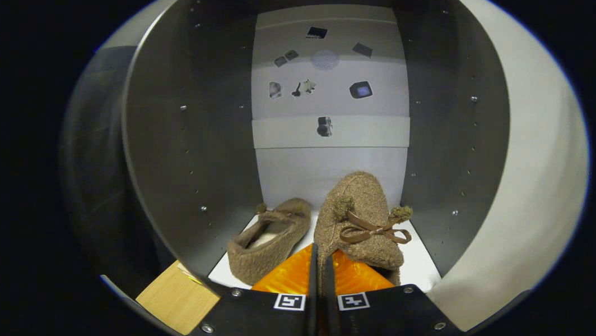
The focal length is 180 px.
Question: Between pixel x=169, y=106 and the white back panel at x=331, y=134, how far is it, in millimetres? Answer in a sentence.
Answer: The distance from the white back panel at x=331, y=134 to pixel x=169, y=106 is 302 mm.

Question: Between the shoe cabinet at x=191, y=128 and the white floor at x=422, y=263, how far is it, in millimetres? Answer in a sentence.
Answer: The distance from the white floor at x=422, y=263 to the shoe cabinet at x=191, y=128 is 414 mm.

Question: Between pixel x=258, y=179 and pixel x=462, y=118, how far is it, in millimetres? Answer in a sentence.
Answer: The distance from pixel x=462, y=118 to pixel x=258, y=179 is 418 mm.

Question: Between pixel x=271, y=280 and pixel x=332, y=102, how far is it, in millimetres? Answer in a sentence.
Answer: The distance from pixel x=332, y=102 to pixel x=271, y=280 is 360 mm.

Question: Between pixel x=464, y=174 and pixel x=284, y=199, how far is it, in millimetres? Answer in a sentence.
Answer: The distance from pixel x=284, y=199 to pixel x=464, y=174 is 375 mm.

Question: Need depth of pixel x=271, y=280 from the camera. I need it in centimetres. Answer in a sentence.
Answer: The camera sees pixel x=271, y=280 at a depth of 8.8 cm.

